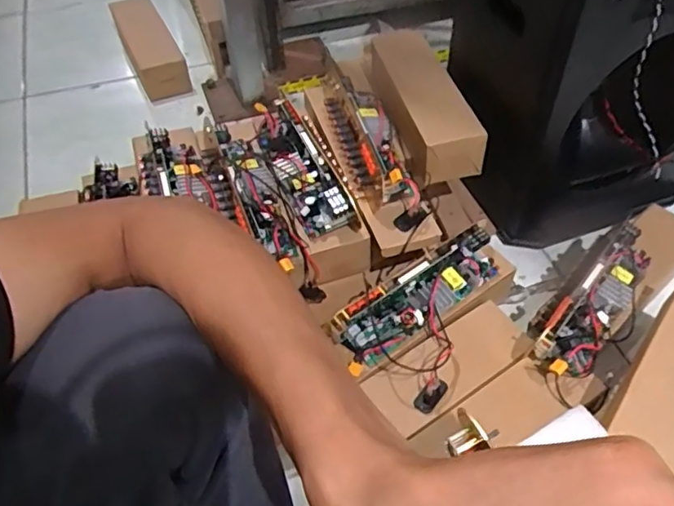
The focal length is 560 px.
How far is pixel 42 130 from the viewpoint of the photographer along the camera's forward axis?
119.5 cm

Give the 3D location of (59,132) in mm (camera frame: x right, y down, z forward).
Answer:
(-568, -246, 1193)

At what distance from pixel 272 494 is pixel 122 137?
950 millimetres

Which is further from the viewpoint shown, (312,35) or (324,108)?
(312,35)

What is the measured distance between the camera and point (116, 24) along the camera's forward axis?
1355mm

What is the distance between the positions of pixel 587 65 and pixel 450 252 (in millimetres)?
284

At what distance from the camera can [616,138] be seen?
908mm

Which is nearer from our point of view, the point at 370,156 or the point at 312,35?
the point at 370,156

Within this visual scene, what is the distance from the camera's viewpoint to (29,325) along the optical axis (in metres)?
0.26

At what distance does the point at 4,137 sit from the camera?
1.20 metres

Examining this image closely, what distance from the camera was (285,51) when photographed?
1.27m

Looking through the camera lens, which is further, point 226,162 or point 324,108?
point 324,108

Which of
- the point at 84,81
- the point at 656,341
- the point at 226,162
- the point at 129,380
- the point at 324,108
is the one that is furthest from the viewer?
the point at 84,81

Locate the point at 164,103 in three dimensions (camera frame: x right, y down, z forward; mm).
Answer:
(-349, -303, 1174)

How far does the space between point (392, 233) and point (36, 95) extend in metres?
0.85

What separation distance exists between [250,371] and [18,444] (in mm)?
112

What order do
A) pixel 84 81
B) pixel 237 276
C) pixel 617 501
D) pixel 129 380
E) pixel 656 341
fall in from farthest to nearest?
1. pixel 84 81
2. pixel 656 341
3. pixel 237 276
4. pixel 129 380
5. pixel 617 501

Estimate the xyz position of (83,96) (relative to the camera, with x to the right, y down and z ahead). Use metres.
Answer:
(-0.518, -0.320, 1.194)

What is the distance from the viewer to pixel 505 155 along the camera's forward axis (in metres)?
0.83

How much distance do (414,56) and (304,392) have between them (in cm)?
73.1

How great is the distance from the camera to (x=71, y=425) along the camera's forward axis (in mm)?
248

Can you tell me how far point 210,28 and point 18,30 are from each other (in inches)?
19.11

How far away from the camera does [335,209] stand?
744 mm
